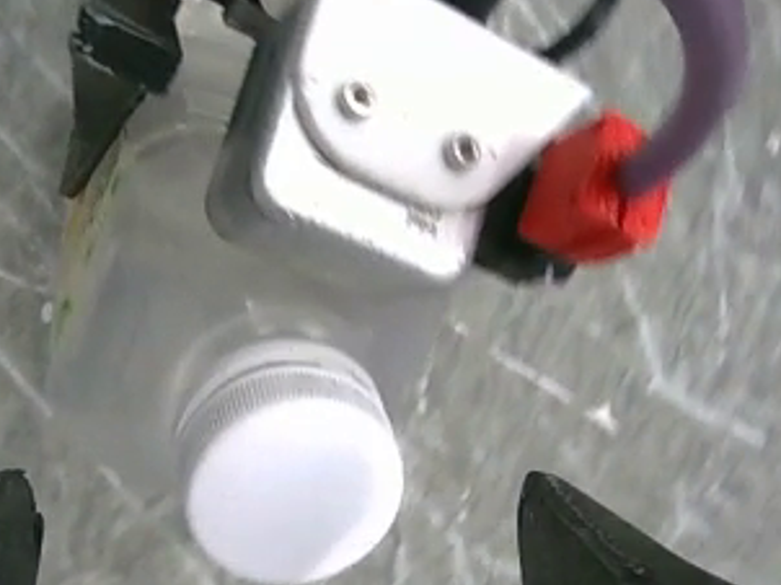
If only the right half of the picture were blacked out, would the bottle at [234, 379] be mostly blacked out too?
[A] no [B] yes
A

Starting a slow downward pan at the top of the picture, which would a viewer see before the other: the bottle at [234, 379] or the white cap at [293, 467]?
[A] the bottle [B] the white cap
A

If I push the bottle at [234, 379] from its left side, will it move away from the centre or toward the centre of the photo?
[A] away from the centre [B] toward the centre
B

